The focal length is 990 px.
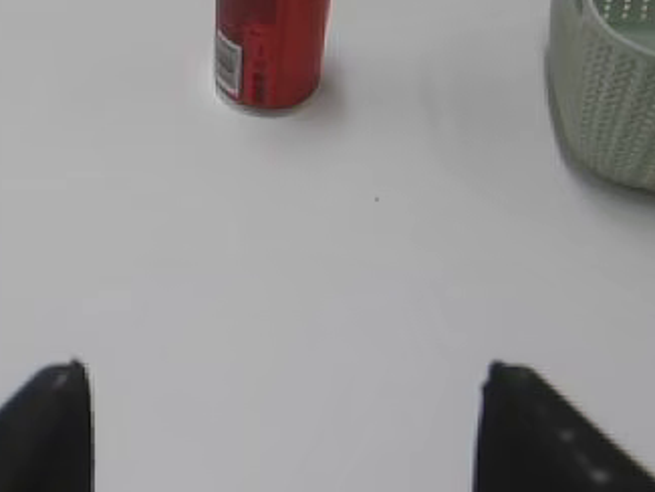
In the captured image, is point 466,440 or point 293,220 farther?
point 293,220

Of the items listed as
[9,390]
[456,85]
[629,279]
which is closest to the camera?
[9,390]

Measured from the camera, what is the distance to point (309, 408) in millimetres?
407

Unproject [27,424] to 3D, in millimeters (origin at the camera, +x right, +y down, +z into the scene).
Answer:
(-30, 18, 99)

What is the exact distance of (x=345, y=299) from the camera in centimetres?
44.3

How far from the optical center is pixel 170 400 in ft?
1.32

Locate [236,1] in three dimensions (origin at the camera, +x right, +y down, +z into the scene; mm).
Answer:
(-43, -117, 465)

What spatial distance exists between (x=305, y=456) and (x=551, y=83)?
26.7 centimetres

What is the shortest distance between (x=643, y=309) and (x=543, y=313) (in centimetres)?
4.5

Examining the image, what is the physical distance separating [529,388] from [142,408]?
0.31 metres

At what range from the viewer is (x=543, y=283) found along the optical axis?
18.04 inches

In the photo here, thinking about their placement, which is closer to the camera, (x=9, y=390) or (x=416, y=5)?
(x=9, y=390)

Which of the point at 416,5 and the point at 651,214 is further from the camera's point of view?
the point at 416,5

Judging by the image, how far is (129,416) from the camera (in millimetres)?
397

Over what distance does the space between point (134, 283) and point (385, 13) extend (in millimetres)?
244

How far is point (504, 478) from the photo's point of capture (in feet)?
0.36

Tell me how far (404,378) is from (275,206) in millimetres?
108

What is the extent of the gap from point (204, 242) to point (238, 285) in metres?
0.03

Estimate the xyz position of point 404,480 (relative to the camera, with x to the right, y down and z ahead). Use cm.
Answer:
(2.9, 8.9, 39.0)

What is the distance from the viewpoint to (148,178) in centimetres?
48.1

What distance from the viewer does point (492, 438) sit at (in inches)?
4.43

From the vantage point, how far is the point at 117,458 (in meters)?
0.39

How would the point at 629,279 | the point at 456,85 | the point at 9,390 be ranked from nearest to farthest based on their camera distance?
the point at 9,390
the point at 629,279
the point at 456,85
